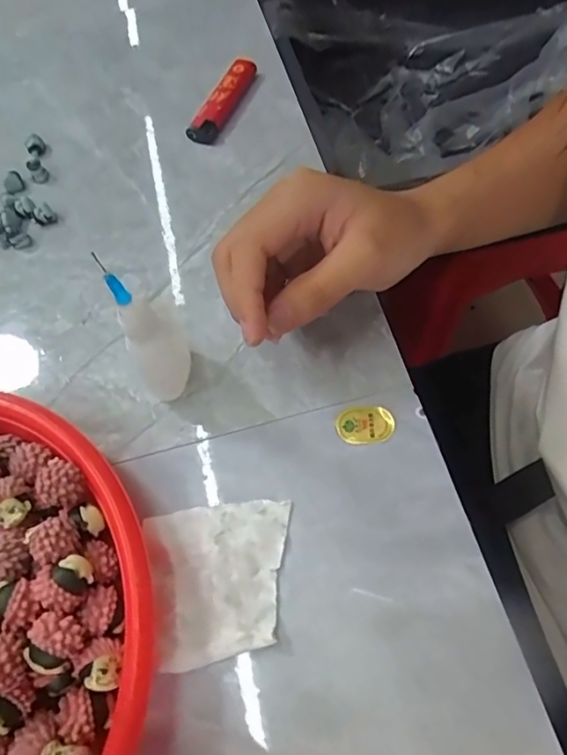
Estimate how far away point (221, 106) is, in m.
0.36
